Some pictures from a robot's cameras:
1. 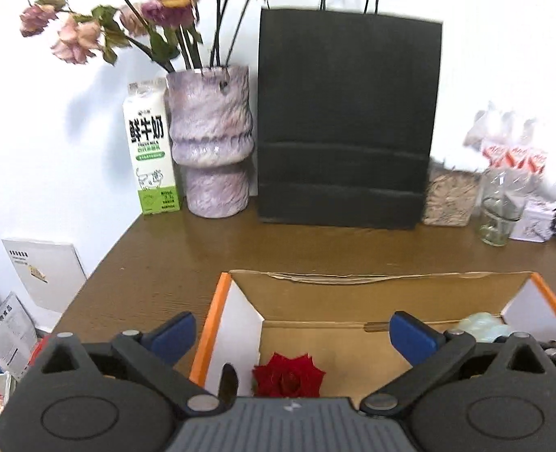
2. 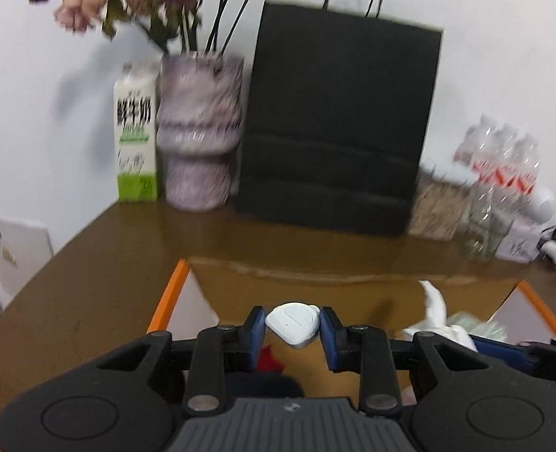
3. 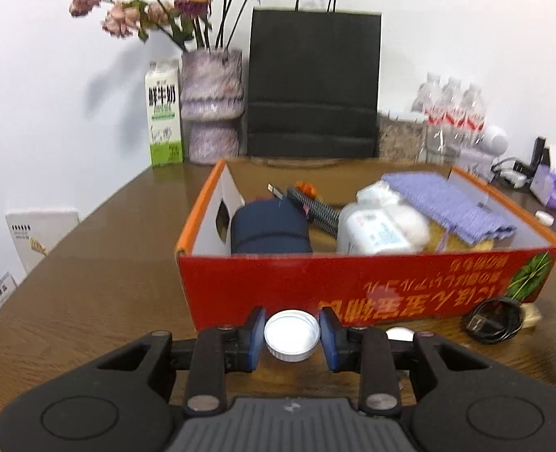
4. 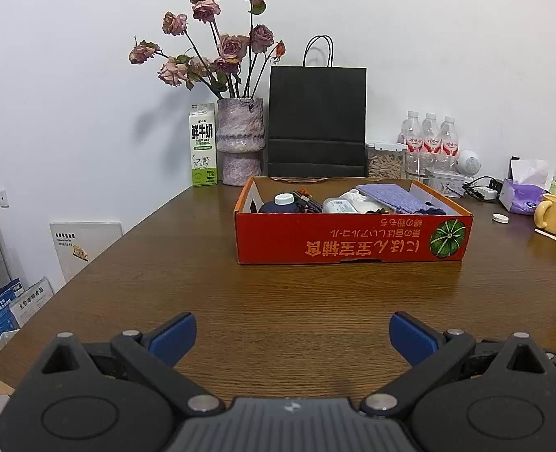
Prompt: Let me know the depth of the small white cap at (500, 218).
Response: From where the picture was taken, the small white cap at (500, 218) is about 55.9 centimeters away.

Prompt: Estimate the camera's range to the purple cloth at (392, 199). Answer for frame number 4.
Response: The photo places the purple cloth at (392, 199) at a depth of 45.1 centimeters.

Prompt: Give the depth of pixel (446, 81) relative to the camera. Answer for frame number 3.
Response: Relative to the camera, pixel (446, 81) sits at a depth of 60.5 centimeters.

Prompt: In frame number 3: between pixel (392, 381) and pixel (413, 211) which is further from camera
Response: Between pixel (392, 381) and pixel (413, 211), the one lying at greater depth is pixel (413, 211).

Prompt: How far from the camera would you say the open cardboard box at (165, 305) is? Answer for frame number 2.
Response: Measured from the camera, the open cardboard box at (165, 305) is 18.0 centimeters away.

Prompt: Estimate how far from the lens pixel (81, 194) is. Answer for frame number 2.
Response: Looking through the camera, pixel (81, 194) is about 60.7 centimeters away.

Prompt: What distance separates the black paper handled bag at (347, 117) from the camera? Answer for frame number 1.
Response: The black paper handled bag at (347, 117) appears at a camera distance of 39.9 centimeters.

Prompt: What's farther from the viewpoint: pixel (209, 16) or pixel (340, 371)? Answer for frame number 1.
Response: Ranking pixel (209, 16) and pixel (340, 371) by depth, the farther comes out as pixel (209, 16).

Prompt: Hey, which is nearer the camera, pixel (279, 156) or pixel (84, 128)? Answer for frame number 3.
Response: Comparing pixel (279, 156) and pixel (84, 128), the smaller distance from the camera belongs to pixel (279, 156).

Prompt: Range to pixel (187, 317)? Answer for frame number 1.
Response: The z-distance from the camera to pixel (187, 317) is 13.5 centimeters.

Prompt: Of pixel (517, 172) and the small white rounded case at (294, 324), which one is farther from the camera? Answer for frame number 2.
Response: Comparing the small white rounded case at (294, 324) with pixel (517, 172), the object at greater depth is pixel (517, 172).

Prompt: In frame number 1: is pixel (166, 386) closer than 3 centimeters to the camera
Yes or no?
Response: no

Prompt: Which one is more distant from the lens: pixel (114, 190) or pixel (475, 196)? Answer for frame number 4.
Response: Ranking pixel (114, 190) and pixel (475, 196) by depth, the farther comes out as pixel (114, 190).

